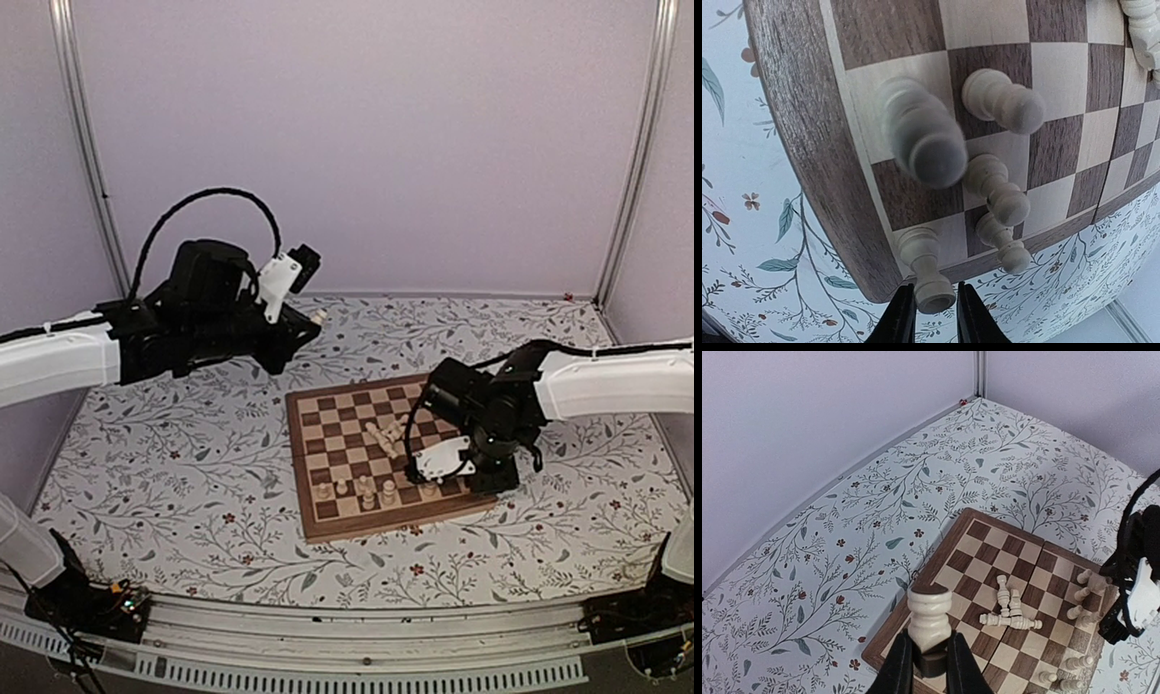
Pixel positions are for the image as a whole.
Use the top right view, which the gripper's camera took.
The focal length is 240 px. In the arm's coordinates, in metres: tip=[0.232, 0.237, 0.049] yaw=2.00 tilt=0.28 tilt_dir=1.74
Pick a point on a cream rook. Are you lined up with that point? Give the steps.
Cream rook: pixel (920, 253)
Where the gripper would land: (925, 266)
Offset right in the image ≈ -0.003 m
Offset up in the image ≈ 0.019 m
Image right, in the arm's axes = (cos(yaw), sin(yaw)) = (cos(2.00), sin(2.00)) = (-0.416, 0.909)
Image up, in the arm's axes = (-sin(yaw), cos(yaw)) = (-0.909, -0.416)
Move = offset right × image right + offset up × image up = -0.003 × (-0.416, 0.909) + 0.019 × (-0.909, -0.416) = (-0.016, -0.011) m
New position = tip + move = (0.232, 0.237) + (-0.016, -0.011) = (0.216, 0.226) m
Length of the move = √((-0.016)² + (-0.011)²) = 0.019 m
Lined up (within 0.02 m)? 0.019 < 0.02, so yes
